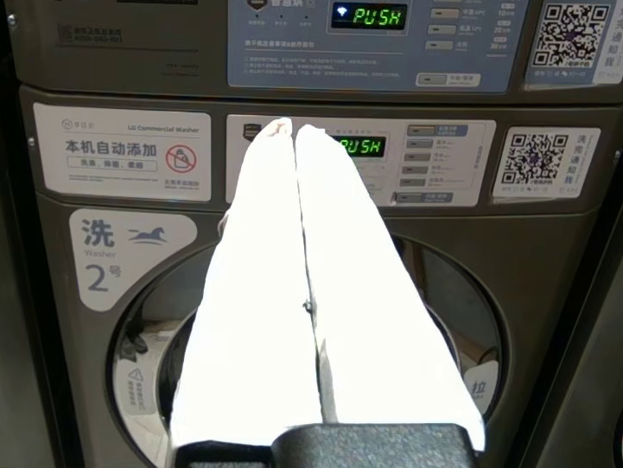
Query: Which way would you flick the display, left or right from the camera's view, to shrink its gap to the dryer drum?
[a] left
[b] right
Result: a
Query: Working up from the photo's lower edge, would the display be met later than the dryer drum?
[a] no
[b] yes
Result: b
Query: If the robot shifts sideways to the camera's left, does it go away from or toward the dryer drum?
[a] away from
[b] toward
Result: b
